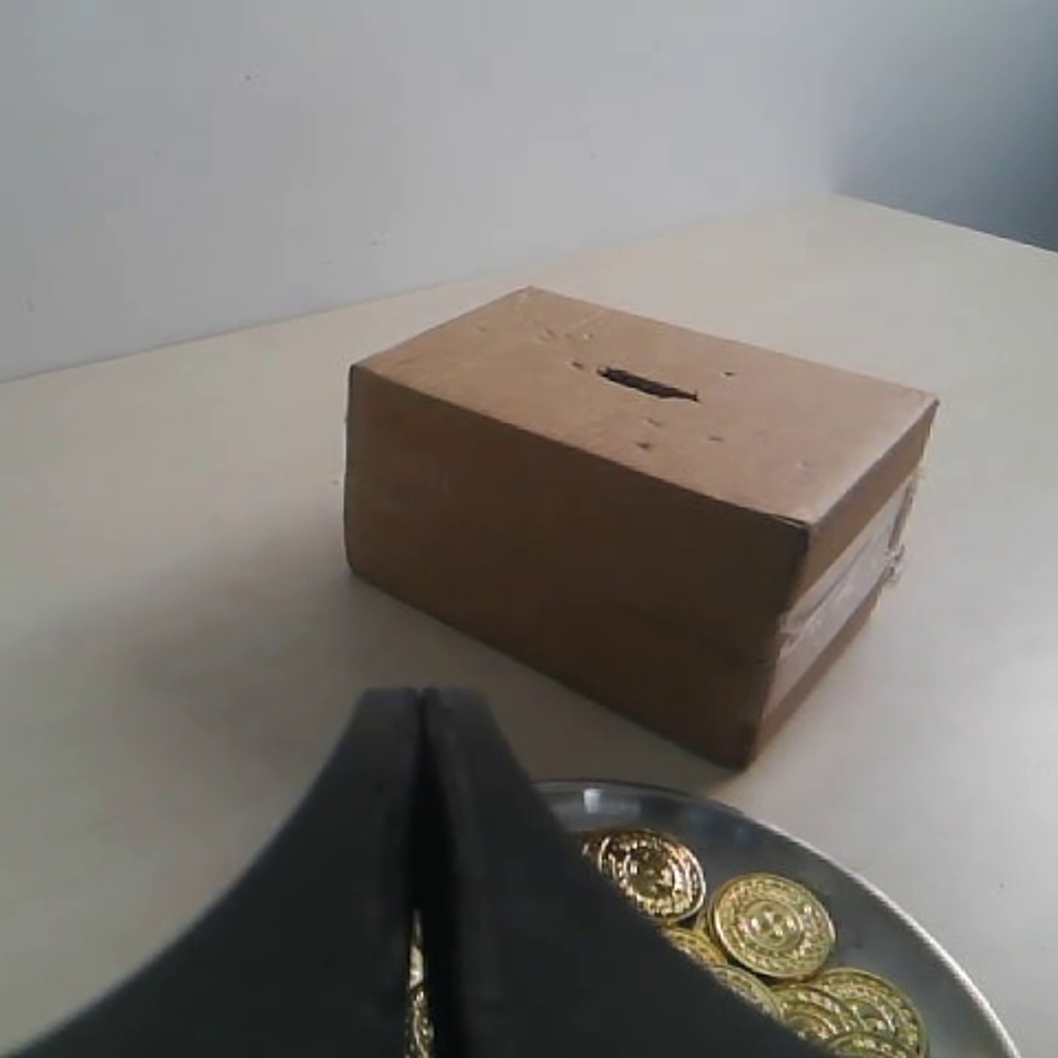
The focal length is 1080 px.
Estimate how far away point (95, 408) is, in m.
0.643
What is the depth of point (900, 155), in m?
1.110
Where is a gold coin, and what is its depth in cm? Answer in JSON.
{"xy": [772, 926], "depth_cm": 33.1}
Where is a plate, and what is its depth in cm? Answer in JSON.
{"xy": [880, 942], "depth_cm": 32.4}
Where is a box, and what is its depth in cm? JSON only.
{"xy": [655, 508], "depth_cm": 37.1}
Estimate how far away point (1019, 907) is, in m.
0.344
